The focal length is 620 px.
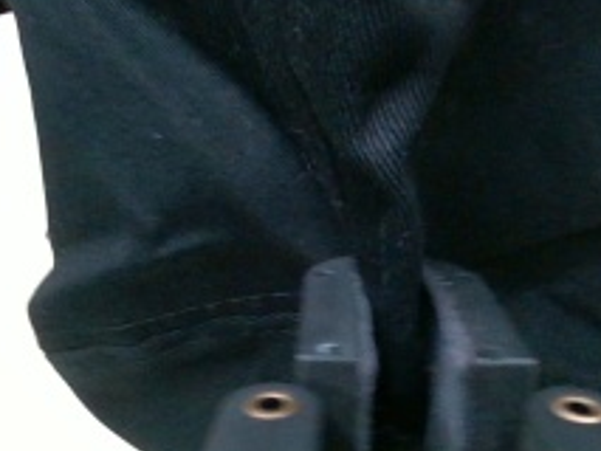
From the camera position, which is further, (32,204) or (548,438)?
(32,204)

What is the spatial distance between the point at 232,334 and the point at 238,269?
0.015 meters

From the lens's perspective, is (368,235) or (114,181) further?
(114,181)

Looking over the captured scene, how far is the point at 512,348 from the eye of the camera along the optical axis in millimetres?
73

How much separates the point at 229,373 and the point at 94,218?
1.57 inches

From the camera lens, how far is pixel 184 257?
112mm

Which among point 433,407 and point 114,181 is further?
point 114,181

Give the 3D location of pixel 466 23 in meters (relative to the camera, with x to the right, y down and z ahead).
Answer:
(0.023, -0.027, 0.083)

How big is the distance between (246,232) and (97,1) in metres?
0.043

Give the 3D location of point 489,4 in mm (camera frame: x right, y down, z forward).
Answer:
(26, -30, 84)

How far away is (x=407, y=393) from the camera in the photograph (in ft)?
0.286

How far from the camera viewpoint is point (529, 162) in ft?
0.302

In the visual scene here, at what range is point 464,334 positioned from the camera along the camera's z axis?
7.7cm

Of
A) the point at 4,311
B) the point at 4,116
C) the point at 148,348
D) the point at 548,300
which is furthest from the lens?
the point at 4,116

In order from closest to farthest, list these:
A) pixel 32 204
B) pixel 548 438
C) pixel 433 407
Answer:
pixel 548 438 < pixel 433 407 < pixel 32 204

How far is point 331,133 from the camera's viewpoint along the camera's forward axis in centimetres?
8.8

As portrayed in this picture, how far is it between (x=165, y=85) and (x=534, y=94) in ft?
0.186

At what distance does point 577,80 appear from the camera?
0.287 ft

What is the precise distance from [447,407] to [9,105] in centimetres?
40.9

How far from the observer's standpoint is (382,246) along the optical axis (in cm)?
8.9

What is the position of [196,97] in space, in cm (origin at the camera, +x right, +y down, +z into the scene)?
(-1.6, -2.0, 9.9)

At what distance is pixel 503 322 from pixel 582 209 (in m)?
0.027

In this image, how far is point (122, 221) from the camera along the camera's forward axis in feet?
0.378
